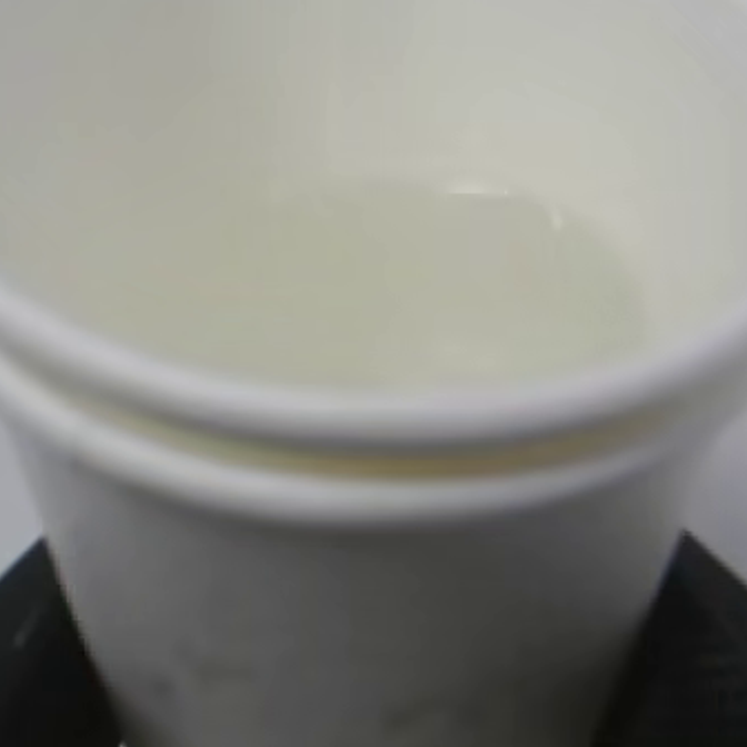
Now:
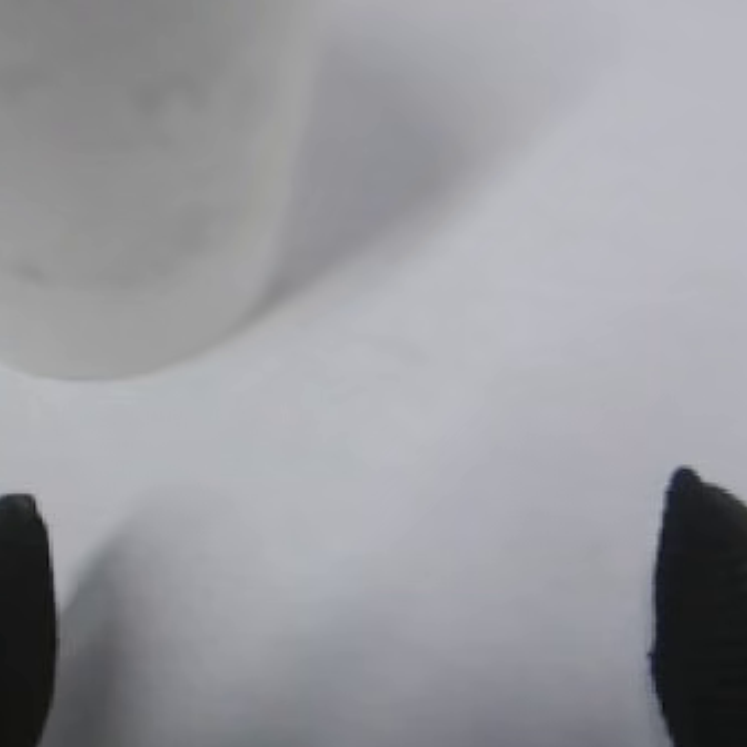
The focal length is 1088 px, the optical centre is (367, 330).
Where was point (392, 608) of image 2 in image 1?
out of view
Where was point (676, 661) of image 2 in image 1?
on the gripper
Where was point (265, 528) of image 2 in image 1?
out of view
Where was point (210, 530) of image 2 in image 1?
out of view
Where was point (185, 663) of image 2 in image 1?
out of view
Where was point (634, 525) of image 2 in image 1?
out of view
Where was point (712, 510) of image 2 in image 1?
on the gripper
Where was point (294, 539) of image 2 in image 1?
out of view
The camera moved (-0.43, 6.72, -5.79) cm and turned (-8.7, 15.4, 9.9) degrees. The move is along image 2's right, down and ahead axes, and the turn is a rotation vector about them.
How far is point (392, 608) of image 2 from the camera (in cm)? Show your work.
Match in image 1: out of view, so can't triangulate
Depth ≈ 14.3 cm
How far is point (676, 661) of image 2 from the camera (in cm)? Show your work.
Match in image 1: it moves with the camera, so can't triangulate
Depth ≈ 11.5 cm
